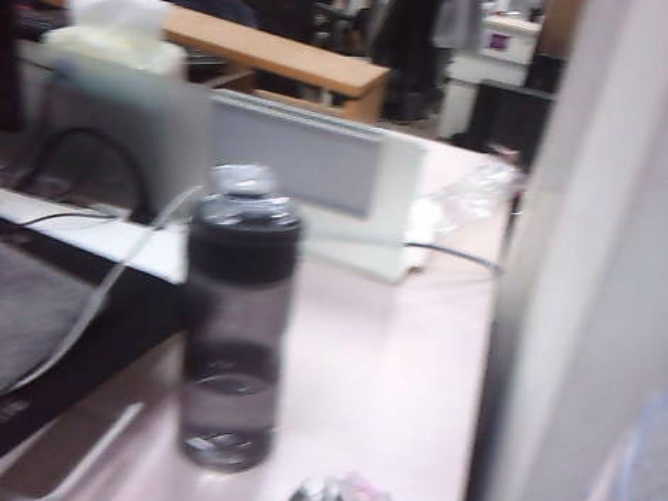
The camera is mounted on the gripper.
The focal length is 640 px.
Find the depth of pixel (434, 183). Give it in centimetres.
approx. 104.5 cm
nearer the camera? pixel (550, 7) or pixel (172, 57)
pixel (172, 57)
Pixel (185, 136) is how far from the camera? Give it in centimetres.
approx. 71.1 cm
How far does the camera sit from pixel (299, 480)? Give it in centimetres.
approx. 44.8 cm
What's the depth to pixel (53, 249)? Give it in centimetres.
approx. 54.8 cm
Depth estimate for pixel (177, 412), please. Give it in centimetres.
approx. 45.6 cm
